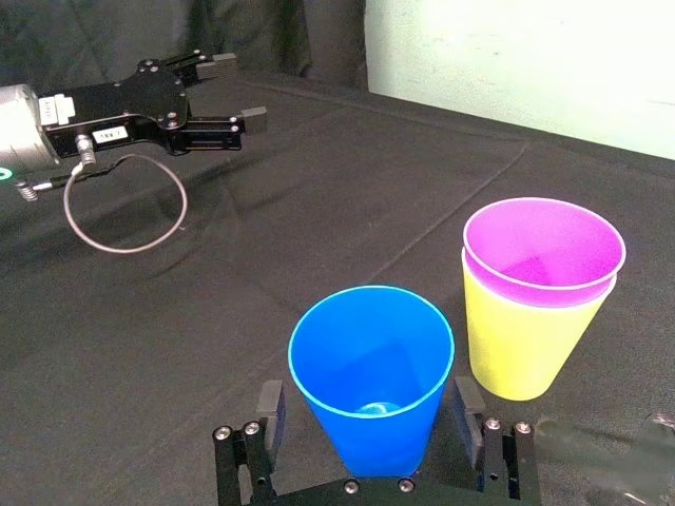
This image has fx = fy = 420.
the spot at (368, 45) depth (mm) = 912
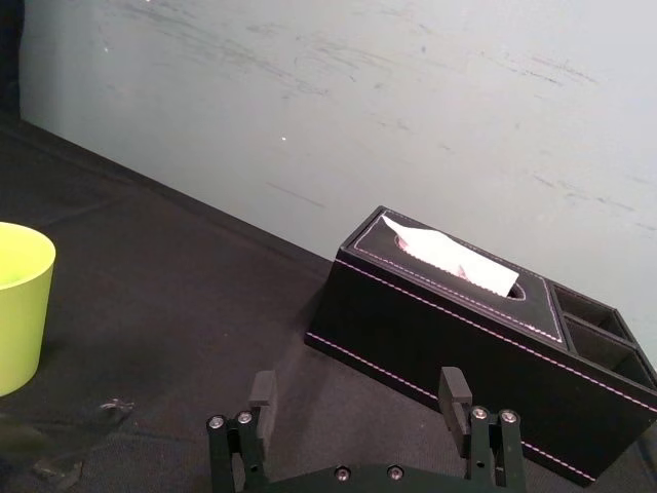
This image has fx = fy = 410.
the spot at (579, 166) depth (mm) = 578
